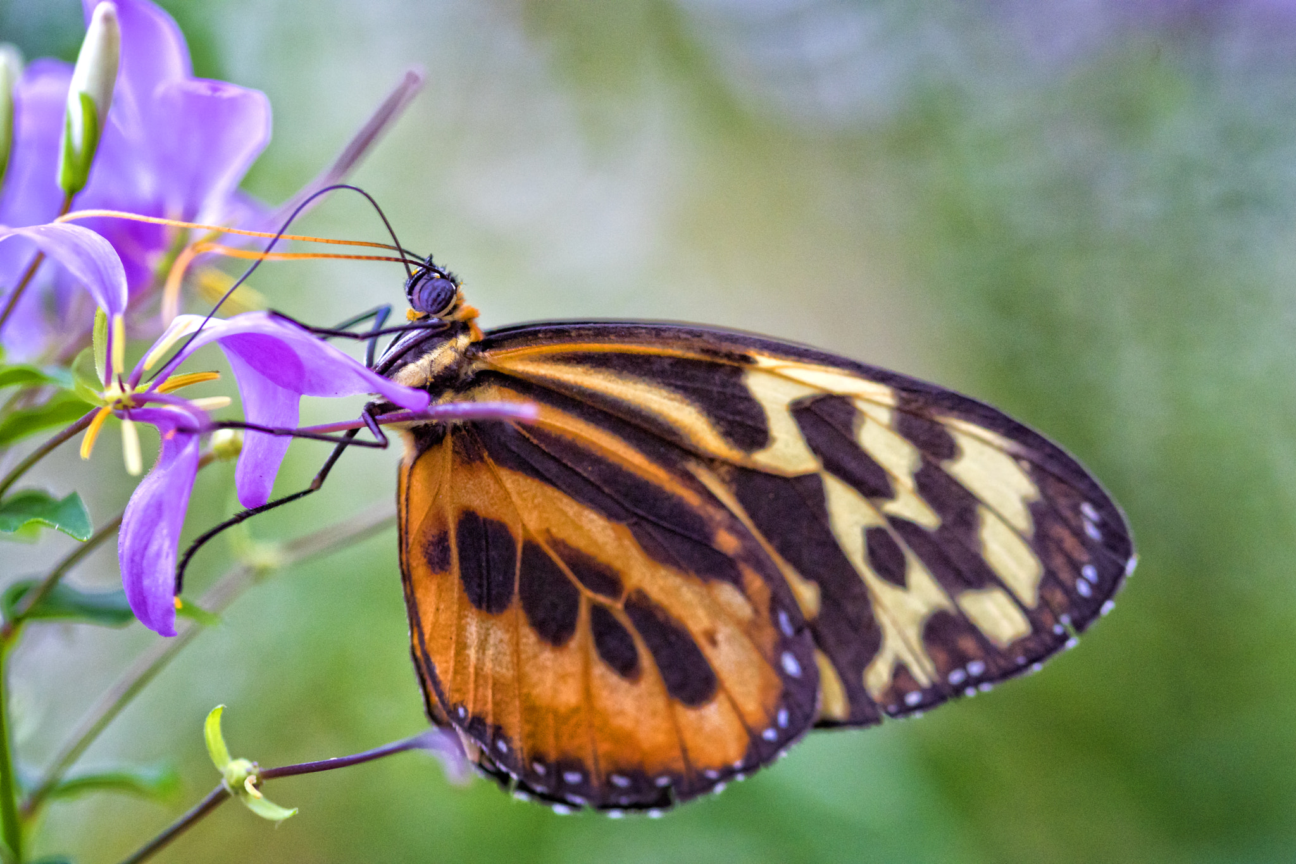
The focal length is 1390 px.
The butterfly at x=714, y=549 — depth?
3.1 in.

